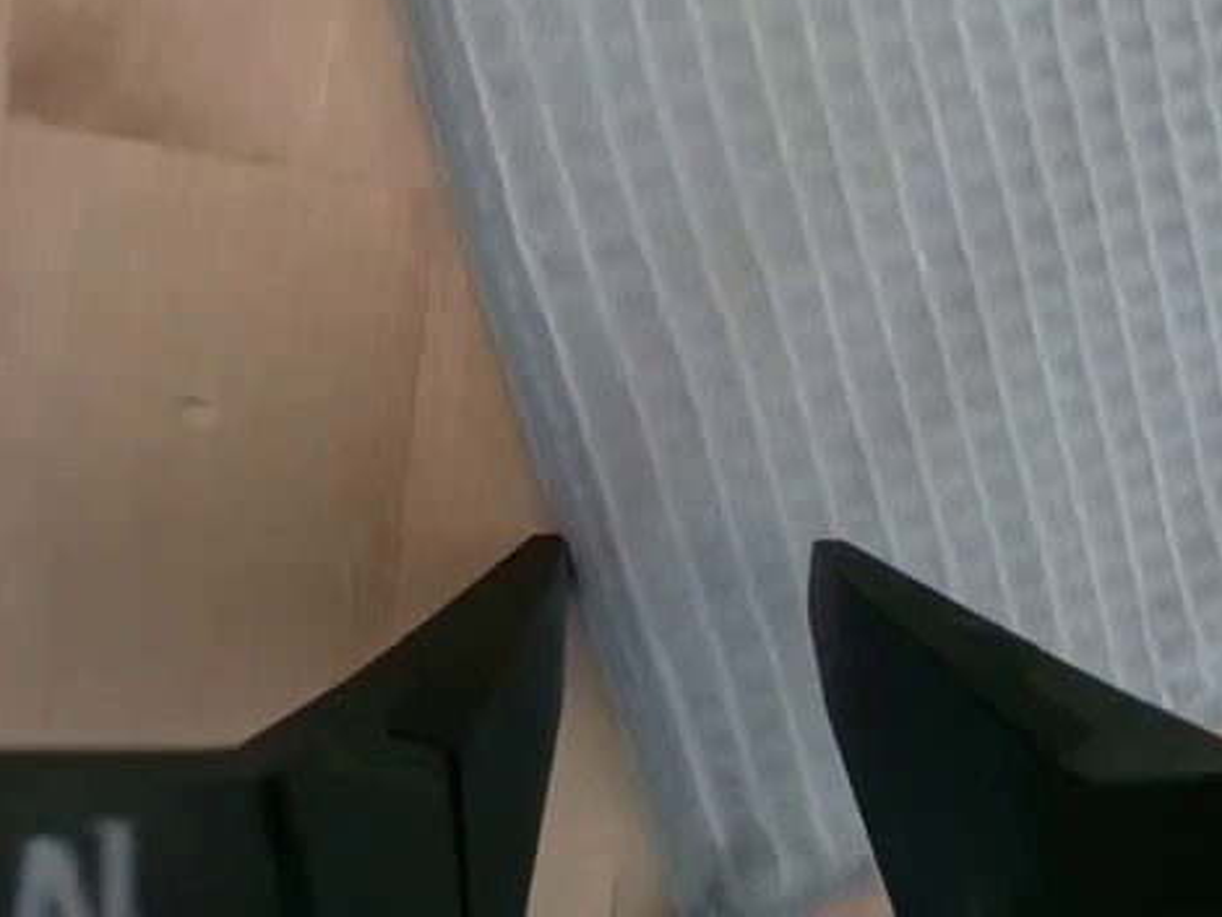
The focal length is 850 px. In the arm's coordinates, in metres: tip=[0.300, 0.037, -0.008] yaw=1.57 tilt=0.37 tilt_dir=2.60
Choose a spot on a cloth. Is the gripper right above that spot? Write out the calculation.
Cloth: at (962, 319)
Going straight down, the gripper lands at: (690, 586)
Error right in the image: about 0.038 m
Error up in the image: about 0.035 m
Image right, in the arm's axes = (cos(yaw), sin(yaw)) = (cos(1.57), sin(1.57)) = (0.001, 1.000)
Image up, in the arm's axes = (-sin(yaw), cos(yaw)) = (-1.000, 0.001)
Move = error right * image right + error up * image up = 0.038 * (0.001, 1.000) + 0.035 * (-1.000, 0.001) = (-0.035, 0.038) m
Target = tip + move = (0.300, 0.037) + (-0.035, 0.038) = (0.265, 0.075) m
Length of the move = sqrt((-0.035)^2 + 0.038^2) = 0.052 m
Lined up (within 0.02 m)? 0.052 >= 0.02, so no
